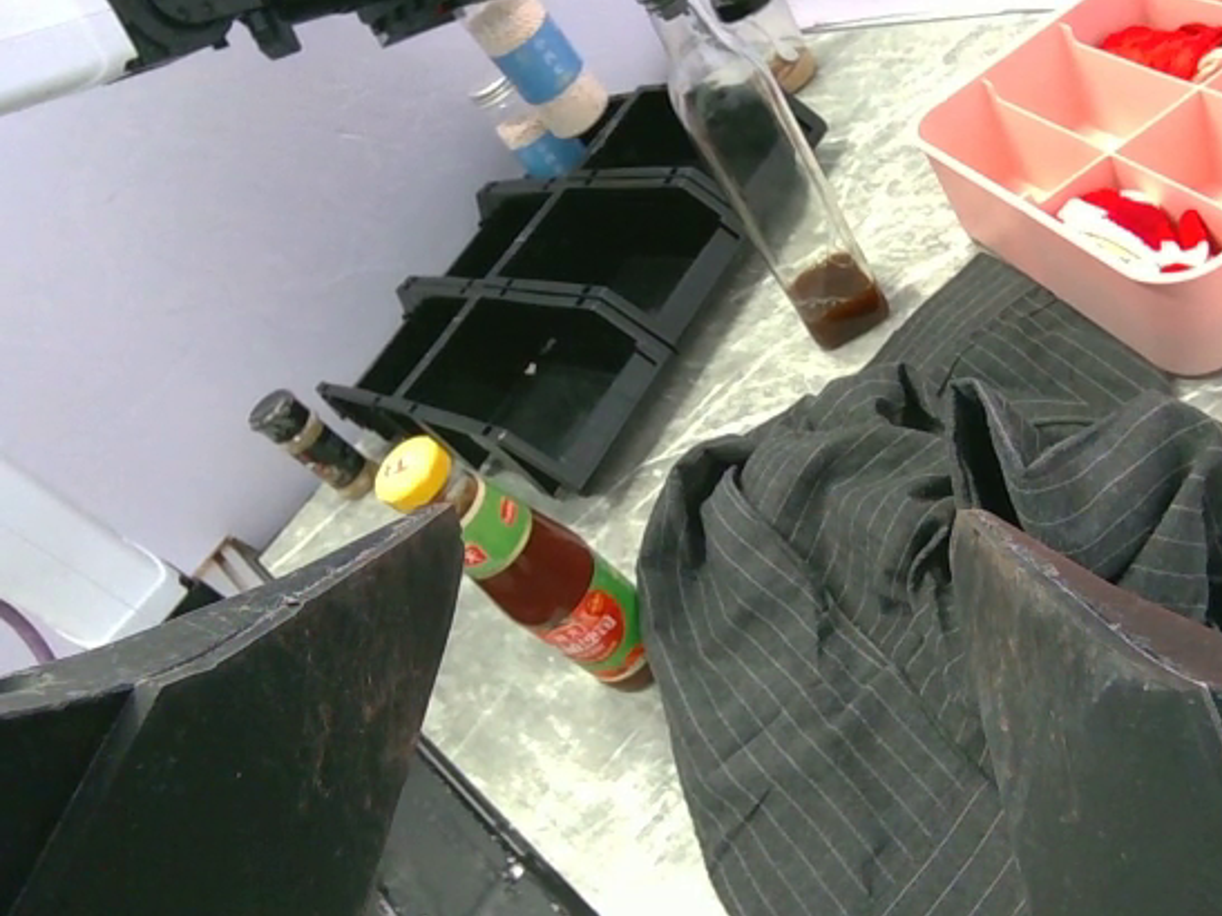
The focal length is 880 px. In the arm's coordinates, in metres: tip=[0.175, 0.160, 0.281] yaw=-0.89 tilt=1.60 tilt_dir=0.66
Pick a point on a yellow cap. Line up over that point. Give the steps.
Yellow cap: pixel (414, 474)
Where the gripper would land: (1075, 902)
Error right in the image ≈ -0.198 m
Error up in the image ≈ 0.145 m
Image right, in the arm's axes = (cos(yaw), sin(yaw)) = (cos(-0.89), sin(-0.89)) = (0.629, -0.777)
Image up, in the arm's axes = (-sin(yaw), cos(yaw)) = (0.777, 0.629)
Move = error right · image right + error up · image up = -0.198 · (0.629, -0.777) + 0.145 · (0.777, 0.629) = (-0.012, 0.245) m
New position = tip + move = (0.175, 0.160) + (-0.012, 0.245) = (0.163, 0.405) m
Distance to move = √((-0.012)² + 0.245²) = 0.245 m
Lined up before moving (within 0.02 m)? 0.245 ≥ 0.02, so no
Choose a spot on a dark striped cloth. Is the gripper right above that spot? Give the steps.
Dark striped cloth: pixel (796, 579)
Where the gripper would land: (1075, 902)
Error right in the image ≈ -0.088 m
Error up in the image ≈ 0.142 m
Image right, in the arm's axes = (cos(yaw), sin(yaw)) = (cos(-0.89), sin(-0.89)) = (0.629, -0.777)
Image up, in the arm's axes = (-sin(yaw), cos(yaw)) = (0.777, 0.629)
Move = error right · image right + error up · image up = -0.088 · (0.629, -0.777) + 0.142 · (0.777, 0.629) = (0.055, 0.158) m
New position = tip + move = (0.175, 0.160) + (0.055, 0.158) = (0.230, 0.318) m
Distance to move = √(0.055² + 0.158²) = 0.167 m
Lined up (within 0.02 m)? 0.167 ≥ 0.02, so no
